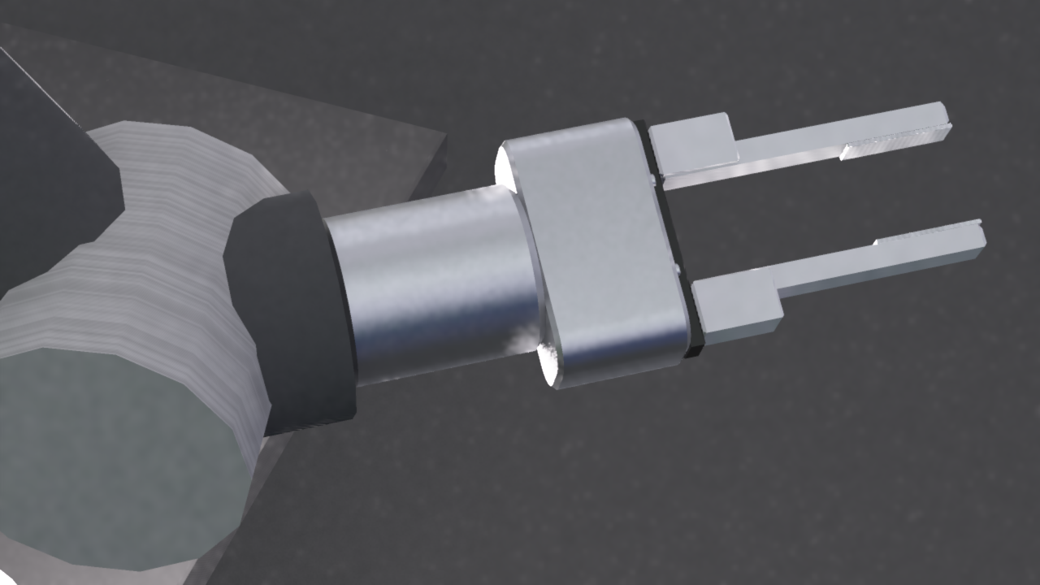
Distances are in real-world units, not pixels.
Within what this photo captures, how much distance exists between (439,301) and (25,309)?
0.459 ft

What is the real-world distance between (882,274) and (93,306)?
28.6cm

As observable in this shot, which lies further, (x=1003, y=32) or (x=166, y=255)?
(x=1003, y=32)

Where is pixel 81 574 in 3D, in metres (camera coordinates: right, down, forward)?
(-0.214, 0.138, 1.359)

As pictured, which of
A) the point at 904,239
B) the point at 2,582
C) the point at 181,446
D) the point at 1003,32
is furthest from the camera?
the point at 1003,32

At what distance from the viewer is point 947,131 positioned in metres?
1.014

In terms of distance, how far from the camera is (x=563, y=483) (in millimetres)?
2661

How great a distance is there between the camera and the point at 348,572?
2.571 m

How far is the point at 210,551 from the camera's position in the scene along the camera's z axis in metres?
1.387

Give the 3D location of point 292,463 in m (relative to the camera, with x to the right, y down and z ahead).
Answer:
(-0.217, 0.164, 2.669)

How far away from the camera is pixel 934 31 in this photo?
3195 millimetres

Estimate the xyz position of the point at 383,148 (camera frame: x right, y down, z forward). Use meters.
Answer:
(-0.078, -0.083, 1.601)

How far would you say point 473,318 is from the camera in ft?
3.129

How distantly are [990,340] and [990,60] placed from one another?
46.2 cm

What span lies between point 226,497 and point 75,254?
94 mm

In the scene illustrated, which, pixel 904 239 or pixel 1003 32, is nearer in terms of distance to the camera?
pixel 904 239

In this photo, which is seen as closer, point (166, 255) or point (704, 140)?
point (166, 255)

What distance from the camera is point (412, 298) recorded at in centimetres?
94.7

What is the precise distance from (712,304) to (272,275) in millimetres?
158

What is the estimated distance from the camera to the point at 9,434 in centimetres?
91.4

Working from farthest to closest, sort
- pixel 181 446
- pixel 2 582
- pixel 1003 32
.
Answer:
pixel 1003 32 → pixel 2 582 → pixel 181 446

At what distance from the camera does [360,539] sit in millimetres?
2600

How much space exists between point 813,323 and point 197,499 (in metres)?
1.951
